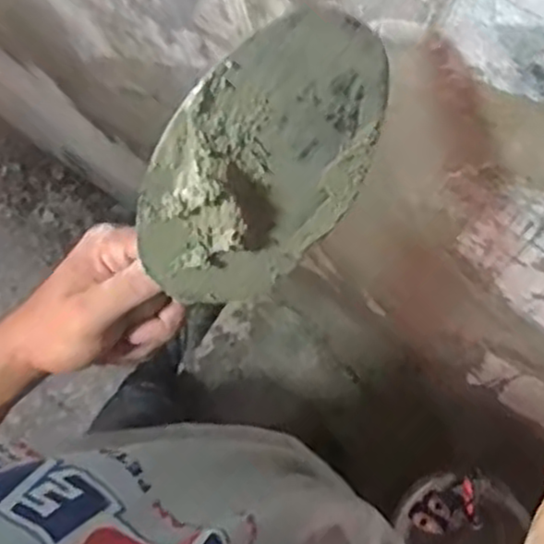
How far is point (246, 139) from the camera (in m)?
0.354
